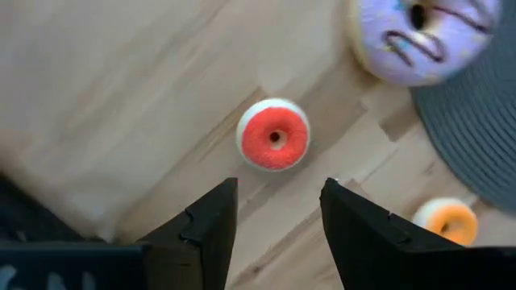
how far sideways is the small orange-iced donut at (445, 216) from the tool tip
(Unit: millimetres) right: 132 millimeters
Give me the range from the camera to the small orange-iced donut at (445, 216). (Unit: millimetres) 199 millimeters
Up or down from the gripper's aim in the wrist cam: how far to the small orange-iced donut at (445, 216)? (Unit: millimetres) down: 62 millimeters
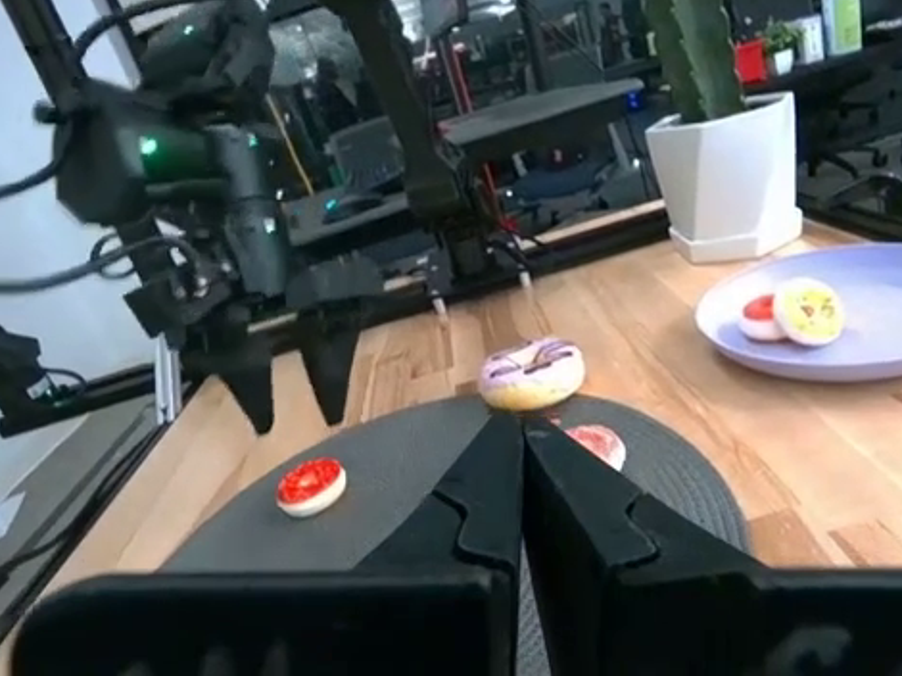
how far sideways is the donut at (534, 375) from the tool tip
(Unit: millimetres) right: 40 millimeters
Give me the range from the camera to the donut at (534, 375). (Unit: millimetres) 466 millimeters
